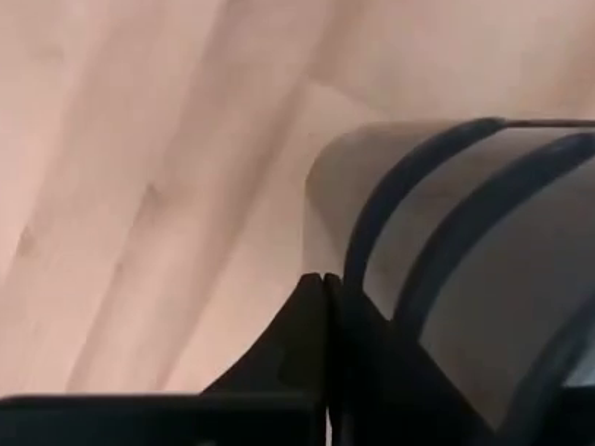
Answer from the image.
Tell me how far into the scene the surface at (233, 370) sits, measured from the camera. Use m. 0.064 m or so.
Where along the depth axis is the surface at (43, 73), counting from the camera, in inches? The surface at (43, 73) sits about 7.7 in away.
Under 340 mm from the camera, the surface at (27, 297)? yes
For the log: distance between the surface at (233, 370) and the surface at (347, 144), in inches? Straight line: 6.8 in.
